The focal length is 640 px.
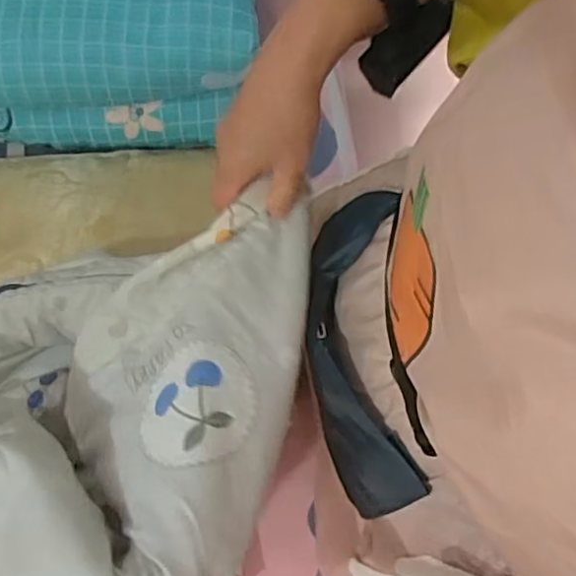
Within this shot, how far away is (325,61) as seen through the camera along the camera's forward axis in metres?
0.367

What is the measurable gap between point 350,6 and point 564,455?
0.847 feet

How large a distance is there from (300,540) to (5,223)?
0.520m

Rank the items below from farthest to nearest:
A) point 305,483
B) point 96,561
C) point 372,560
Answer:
point 305,483 → point 372,560 → point 96,561

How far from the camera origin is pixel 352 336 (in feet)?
1.410

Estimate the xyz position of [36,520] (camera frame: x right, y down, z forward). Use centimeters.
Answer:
(-12.9, 11.7, 33.0)

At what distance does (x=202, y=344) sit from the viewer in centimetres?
38.5

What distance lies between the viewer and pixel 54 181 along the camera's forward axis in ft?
2.576

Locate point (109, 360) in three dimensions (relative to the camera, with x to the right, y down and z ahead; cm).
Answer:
(-12.4, 4.9, 44.0)

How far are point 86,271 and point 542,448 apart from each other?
1.550ft

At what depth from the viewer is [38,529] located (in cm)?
32.8

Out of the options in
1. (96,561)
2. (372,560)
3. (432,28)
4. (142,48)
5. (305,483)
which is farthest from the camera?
(305,483)

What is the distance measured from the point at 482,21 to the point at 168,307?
0.267 metres

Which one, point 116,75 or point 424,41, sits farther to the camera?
point 116,75

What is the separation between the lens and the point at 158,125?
0.831 metres

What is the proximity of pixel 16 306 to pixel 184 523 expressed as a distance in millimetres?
348

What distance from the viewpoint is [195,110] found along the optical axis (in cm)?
81.7

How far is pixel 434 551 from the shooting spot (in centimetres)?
41.4

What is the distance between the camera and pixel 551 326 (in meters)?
0.212

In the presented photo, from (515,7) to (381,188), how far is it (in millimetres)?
164

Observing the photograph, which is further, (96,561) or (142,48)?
(142,48)

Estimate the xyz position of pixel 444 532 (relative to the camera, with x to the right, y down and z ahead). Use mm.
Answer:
(91, 142, 393)

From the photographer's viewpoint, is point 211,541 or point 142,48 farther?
point 142,48
